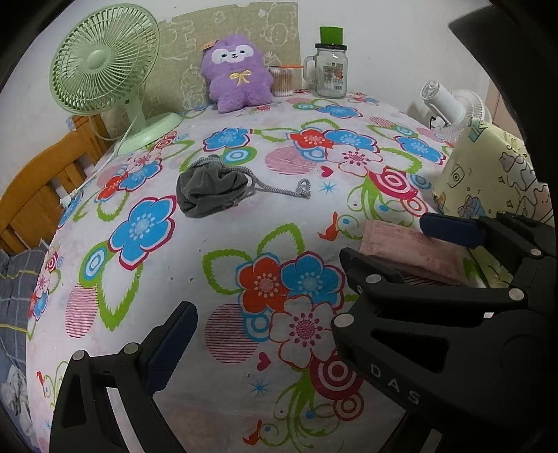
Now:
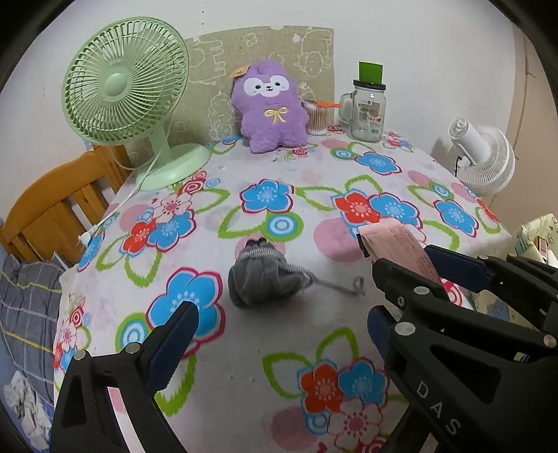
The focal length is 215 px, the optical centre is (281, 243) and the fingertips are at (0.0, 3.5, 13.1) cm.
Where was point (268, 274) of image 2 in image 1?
[209, 172]
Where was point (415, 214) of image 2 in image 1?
[372, 143]
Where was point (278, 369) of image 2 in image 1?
[217, 265]
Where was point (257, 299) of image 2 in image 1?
[198, 196]
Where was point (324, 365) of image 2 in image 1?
[265, 258]
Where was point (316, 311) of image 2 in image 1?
[261, 212]
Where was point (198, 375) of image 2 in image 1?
[142, 281]
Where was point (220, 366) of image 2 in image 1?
[162, 269]
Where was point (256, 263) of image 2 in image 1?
[201, 169]
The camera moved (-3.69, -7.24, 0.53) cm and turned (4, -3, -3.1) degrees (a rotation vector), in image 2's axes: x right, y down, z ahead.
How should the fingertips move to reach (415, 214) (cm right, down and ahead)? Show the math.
Same point in image 1: (372, 143)
Lens distortion: too large to triangulate
Estimated depth ≈ 24.8 cm
Right of the camera ≈ 18.2 cm
Down from the camera ≈ -3.9 cm
From the fingertips = (right, down, depth) - fingertips = (18.2, -3.9, 24.8) - (0.0, 3.5, 13.1) = (18.2, -7.4, 11.7) cm
Between the fingers? no
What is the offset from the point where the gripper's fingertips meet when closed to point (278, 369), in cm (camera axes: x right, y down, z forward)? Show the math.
Same point in image 1: (217, 265)
Lens distortion: too large to triangulate
Estimated depth ≈ 14.5 cm
Right of the camera ≈ -0.3 cm
Down from the camera ≈ 9.6 cm
From the fingertips = (right, down, depth) - fingertips = (-0.3, 9.6, 14.5) - (0.0, 3.5, 13.1) = (-0.3, 6.1, 1.4) cm
Between the fingers? no
